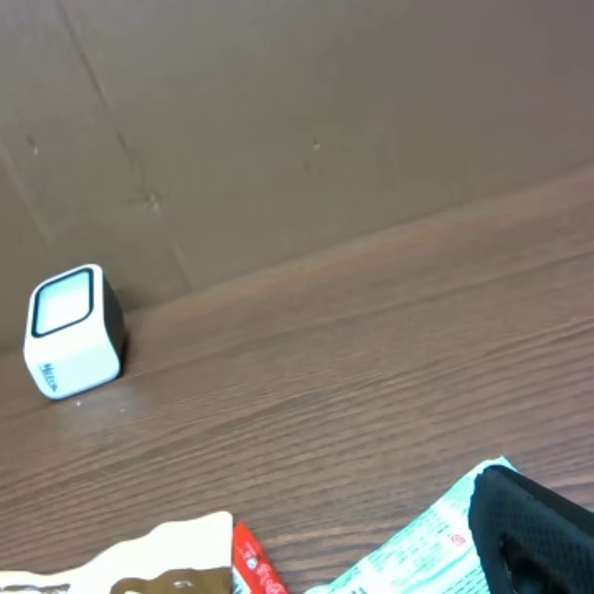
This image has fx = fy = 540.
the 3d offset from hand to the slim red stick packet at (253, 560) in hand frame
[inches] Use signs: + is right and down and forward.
0.7, 6.8, 4.9
